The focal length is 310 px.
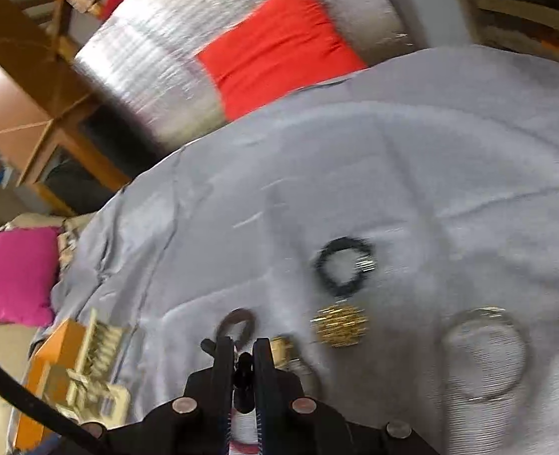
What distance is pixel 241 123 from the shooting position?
0.72m

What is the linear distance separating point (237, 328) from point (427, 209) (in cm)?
21.4

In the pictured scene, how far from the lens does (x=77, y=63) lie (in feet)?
2.77

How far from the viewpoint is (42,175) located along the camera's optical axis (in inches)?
37.40

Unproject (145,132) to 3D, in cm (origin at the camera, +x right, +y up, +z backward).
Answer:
(-50.5, 38.4, -107.4)

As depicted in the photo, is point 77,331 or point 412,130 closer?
point 412,130

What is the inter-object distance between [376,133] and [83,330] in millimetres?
564

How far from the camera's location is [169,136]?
109.9cm

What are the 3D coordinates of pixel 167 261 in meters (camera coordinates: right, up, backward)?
(-0.195, -0.057, -0.506)

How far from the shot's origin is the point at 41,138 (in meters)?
0.81

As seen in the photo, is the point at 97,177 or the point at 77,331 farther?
the point at 97,177

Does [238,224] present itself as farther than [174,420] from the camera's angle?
Yes

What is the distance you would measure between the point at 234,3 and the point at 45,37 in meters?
0.84

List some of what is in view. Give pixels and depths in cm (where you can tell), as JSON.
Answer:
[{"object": "gold watch", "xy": [284, 348], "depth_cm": 23.0}, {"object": "small black earring", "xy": [244, 380], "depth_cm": 11.2}, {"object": "black bead bracelet", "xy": [344, 265]}, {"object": "brown ring", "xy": [236, 325]}, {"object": "gold brooch", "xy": [341, 325], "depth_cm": 21.8}, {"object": "red ring", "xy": [244, 448]}]

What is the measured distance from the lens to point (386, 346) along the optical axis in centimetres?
19.4

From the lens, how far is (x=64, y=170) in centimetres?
96.5

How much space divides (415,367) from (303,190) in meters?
0.27

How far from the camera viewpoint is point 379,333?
204 mm
